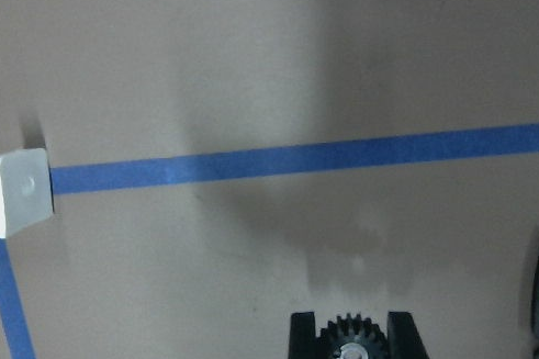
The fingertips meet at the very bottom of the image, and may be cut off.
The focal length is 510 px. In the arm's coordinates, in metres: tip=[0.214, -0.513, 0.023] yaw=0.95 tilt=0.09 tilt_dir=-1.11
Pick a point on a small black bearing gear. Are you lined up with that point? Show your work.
Small black bearing gear: at (354, 343)
Going straight down, the gripper lands at: (350, 343)
Gap right in the image ~ 0.000 m
Gap up in the image ~ 0.003 m
Image right, in the arm's axes = (cos(yaw), sin(yaw)) = (cos(0.95), sin(0.95)) = (0.582, 0.813)
Image up, in the arm's axes = (-sin(yaw), cos(yaw)) = (-0.813, 0.582)
Move = gap right * image right + gap up * image up = 0.000 * (0.582, 0.813) + 0.003 * (-0.813, 0.582) = (-0.002, 0.002) m
Goal = tip + move = (0.214, -0.513) + (-0.002, 0.002) = (0.212, -0.511) m
Length of the move = sqrt((-0.002)**2 + 0.002**2) = 0.003 m
Lined up (within 0.02 m)? 0.003 < 0.02, so yes
